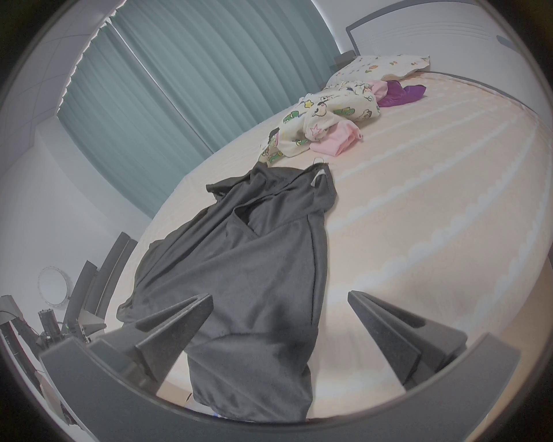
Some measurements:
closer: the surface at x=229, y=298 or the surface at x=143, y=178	The surface at x=229, y=298
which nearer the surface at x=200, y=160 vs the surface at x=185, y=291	The surface at x=185, y=291
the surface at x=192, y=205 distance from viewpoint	505 millimeters
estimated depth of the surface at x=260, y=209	245 millimeters
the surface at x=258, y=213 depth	241 millimeters
